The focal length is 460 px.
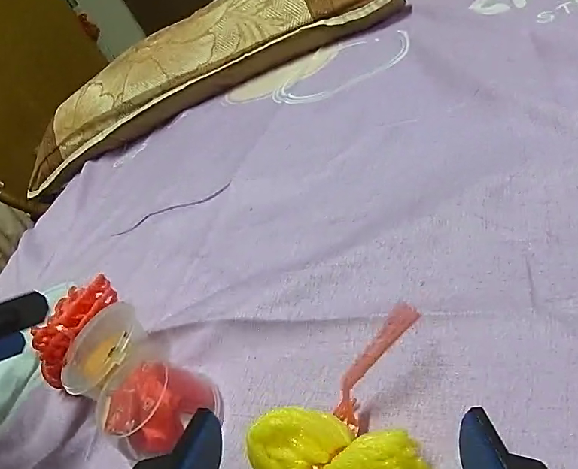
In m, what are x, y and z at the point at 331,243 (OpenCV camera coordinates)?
(0.022, 0.005, 0.236)

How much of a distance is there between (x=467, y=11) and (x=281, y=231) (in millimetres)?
339

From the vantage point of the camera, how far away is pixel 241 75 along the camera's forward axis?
557 mm

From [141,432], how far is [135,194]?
12.54 inches

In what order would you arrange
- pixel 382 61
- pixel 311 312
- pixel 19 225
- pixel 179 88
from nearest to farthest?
pixel 311 312 → pixel 382 61 → pixel 179 88 → pixel 19 225

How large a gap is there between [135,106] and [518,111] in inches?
19.35

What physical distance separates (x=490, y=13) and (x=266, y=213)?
31.6cm

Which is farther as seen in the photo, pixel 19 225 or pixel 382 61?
pixel 19 225

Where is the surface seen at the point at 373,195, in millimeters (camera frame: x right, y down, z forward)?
(46, -22, 250)

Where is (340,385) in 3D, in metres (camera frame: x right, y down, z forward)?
(0.019, 0.057, 0.170)

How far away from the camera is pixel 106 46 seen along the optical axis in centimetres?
240.9

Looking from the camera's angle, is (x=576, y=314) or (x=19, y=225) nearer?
(x=576, y=314)

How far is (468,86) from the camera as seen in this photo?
0.296 meters

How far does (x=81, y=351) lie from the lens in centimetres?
22.8

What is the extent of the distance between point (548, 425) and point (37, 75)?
8.142 feet

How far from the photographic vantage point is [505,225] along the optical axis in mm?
187

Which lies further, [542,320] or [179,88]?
[179,88]

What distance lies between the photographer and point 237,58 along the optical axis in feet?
1.786

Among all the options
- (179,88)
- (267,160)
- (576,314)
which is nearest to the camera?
(576,314)

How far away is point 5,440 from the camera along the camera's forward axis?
0.258 metres

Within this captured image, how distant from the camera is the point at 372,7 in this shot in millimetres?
490

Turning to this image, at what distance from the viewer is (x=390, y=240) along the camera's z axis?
0.706 feet

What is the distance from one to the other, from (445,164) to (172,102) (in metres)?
0.435
